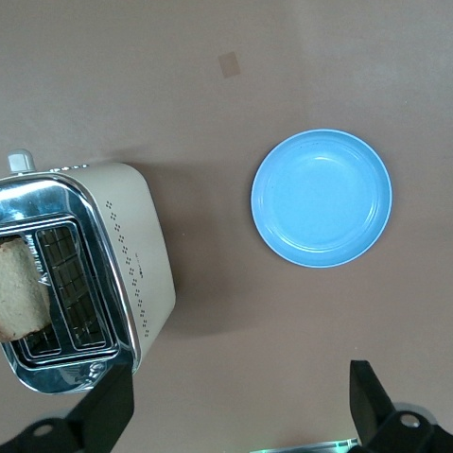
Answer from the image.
**How much more forward travel do the fingers need to be level with the toaster at (136, 255)?
a: 0.277 metres
b: 0.459 metres**
a

**How much more forward travel do the fingers need to be level with the slice at (3, 293)?
a: 0.199 metres
b: 0.030 metres
c: 0.056 metres
d: 0.106 metres**
a

**The toaster at (136, 255) is the target. How far do I shift sideways and vertically to align?
a: right 0.147 metres, up 0.007 metres
b: left 0.147 metres, up 0.007 metres**
b

**State the lateral offset of the slice at (3, 293) with respect to the gripper tips.
a: left 0.255 metres
b: right 0.255 metres**
a

